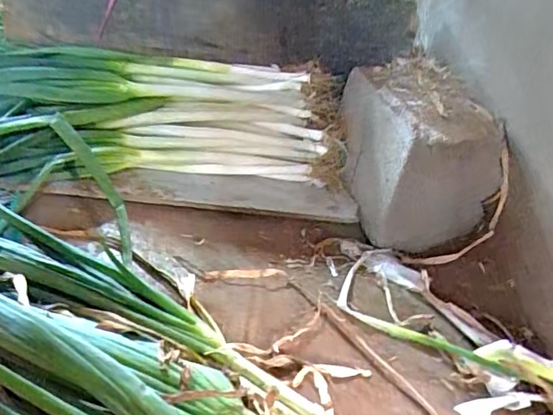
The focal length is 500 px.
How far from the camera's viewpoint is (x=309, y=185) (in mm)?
1061

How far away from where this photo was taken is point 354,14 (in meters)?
1.140

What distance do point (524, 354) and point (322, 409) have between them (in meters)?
0.302

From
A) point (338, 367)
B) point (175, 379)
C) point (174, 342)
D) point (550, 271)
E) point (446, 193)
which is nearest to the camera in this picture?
point (175, 379)

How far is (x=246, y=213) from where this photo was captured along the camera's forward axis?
90.1cm

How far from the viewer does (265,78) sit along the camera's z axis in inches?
42.40

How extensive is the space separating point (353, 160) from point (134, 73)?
1.585 ft

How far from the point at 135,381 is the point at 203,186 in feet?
1.728

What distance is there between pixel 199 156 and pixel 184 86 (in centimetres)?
15.1

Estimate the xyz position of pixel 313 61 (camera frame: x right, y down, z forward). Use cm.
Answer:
(8.1, -32.1, 109.7)

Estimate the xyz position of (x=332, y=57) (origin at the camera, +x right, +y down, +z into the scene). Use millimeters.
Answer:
(123, -330, 1102)

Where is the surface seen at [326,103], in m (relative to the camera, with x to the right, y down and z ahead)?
(0.111, -0.233, 1.125)

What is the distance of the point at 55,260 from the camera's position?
615 millimetres

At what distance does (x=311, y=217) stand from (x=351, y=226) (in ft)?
0.255

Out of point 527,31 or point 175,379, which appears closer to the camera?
point 175,379

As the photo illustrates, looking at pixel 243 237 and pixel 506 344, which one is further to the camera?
pixel 243 237

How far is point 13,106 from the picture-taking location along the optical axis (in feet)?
2.782

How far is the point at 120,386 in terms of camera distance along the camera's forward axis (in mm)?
448

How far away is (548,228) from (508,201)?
0.098 meters

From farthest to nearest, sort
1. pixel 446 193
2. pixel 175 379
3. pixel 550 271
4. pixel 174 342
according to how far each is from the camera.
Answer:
pixel 446 193 > pixel 550 271 > pixel 174 342 > pixel 175 379

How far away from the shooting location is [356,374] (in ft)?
2.245

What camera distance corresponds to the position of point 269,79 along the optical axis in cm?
108.6
